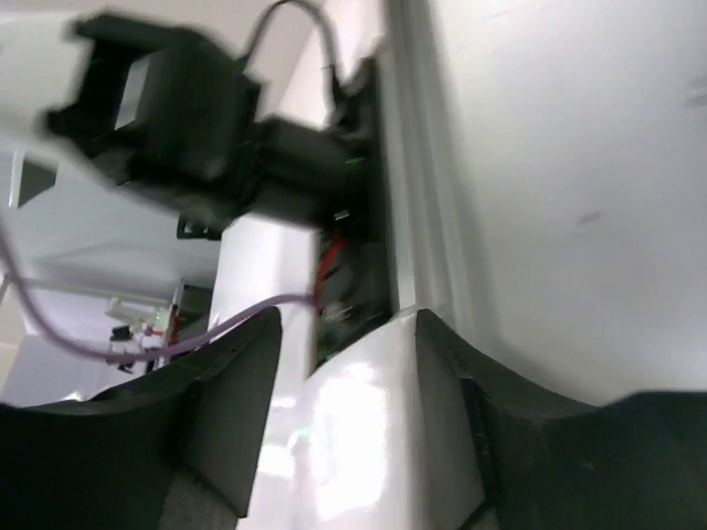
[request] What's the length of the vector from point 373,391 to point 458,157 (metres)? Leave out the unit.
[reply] 0.116
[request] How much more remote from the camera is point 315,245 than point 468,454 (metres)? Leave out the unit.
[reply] 0.262
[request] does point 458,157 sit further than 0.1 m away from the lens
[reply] yep
